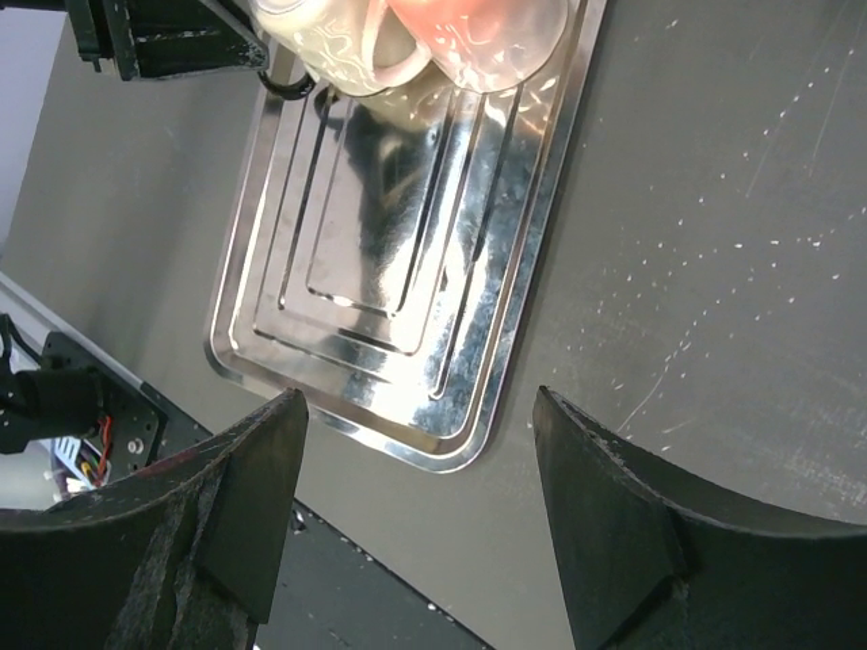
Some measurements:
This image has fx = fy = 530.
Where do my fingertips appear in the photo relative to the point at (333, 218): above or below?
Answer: Below
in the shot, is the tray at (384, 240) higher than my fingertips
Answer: Yep
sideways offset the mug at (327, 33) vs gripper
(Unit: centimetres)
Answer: Left 6.0 cm
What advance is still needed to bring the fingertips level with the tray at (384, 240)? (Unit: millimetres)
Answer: 206 mm
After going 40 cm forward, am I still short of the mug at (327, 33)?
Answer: Nope
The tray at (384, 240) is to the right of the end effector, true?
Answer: Nope
